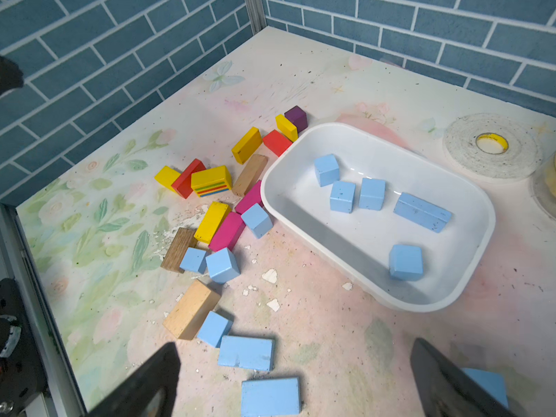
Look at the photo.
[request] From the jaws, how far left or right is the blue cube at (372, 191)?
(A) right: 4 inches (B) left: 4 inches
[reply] (A) right: 4 inches
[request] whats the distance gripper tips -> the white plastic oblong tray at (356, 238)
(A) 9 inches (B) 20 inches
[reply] (A) 9 inches
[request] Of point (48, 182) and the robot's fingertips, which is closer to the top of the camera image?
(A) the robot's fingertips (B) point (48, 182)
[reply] (B) point (48, 182)
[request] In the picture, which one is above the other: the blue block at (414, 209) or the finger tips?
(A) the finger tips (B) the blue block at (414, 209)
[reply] (B) the blue block at (414, 209)
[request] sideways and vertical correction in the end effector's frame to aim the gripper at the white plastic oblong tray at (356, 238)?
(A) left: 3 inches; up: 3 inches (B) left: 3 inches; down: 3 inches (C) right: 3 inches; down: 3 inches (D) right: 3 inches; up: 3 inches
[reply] (C) right: 3 inches; down: 3 inches
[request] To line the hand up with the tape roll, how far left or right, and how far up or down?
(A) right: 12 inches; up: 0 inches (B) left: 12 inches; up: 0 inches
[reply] (A) right: 12 inches; up: 0 inches
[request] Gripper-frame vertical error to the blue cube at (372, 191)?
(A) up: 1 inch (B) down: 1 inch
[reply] (B) down: 1 inch
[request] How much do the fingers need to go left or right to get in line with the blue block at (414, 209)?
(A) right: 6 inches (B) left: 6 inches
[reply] (A) right: 6 inches
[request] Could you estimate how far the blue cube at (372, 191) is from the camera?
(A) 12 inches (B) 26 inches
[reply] (A) 12 inches
